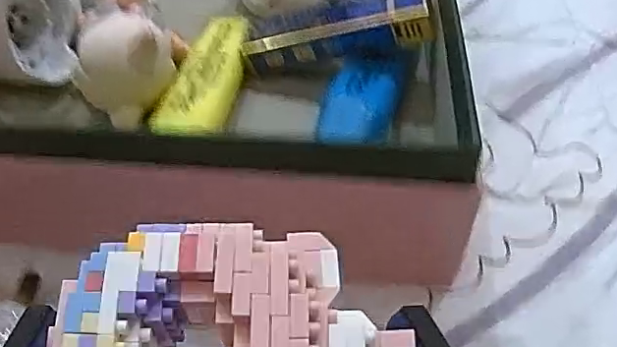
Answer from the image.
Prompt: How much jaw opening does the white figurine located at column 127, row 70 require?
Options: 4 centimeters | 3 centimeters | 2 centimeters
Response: 4 centimeters

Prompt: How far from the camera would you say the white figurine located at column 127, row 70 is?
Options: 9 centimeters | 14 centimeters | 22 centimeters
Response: 22 centimeters

